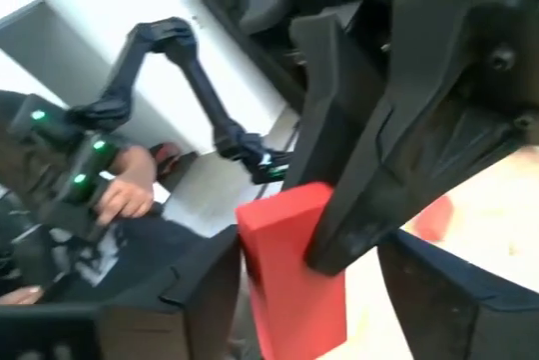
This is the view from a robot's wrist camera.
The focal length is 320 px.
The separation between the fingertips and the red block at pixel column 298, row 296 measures 2.1 cm.
